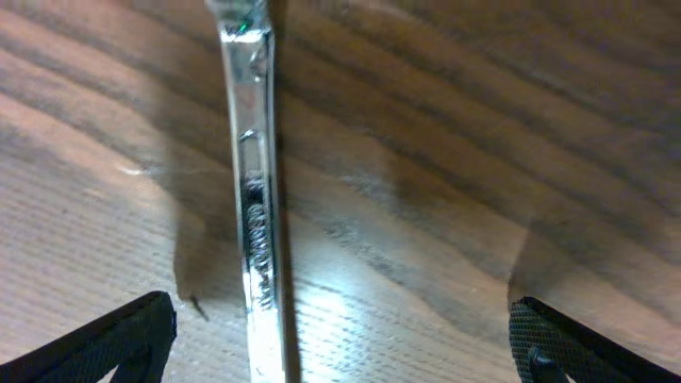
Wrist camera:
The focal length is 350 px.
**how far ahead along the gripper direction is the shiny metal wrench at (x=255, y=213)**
0.7 cm

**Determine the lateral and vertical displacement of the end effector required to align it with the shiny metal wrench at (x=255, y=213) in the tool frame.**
2.1 cm to the left / 2.8 cm up

